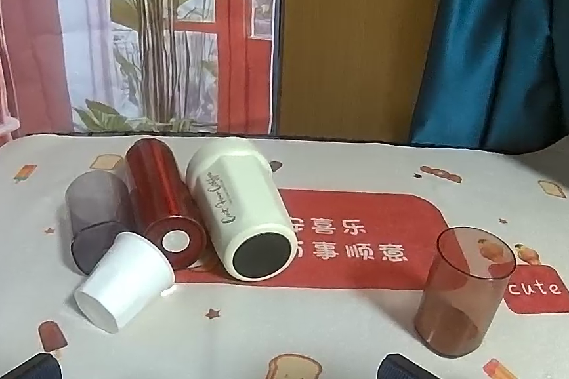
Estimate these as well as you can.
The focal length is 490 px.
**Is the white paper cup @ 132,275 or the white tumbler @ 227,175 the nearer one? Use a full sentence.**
Of the white paper cup @ 132,275 and the white tumbler @ 227,175, the shallower in depth is the white paper cup.

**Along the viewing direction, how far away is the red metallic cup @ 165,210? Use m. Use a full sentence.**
The range from the camera to the red metallic cup @ 165,210 is 0.458 m.

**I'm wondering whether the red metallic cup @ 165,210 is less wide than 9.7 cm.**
Yes.

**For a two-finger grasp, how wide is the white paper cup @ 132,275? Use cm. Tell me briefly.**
Edge to edge, the white paper cup @ 132,275 spans 5.3 cm.

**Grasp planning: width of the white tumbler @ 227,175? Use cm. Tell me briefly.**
The white tumbler @ 227,175 has a width of 7.5 cm.

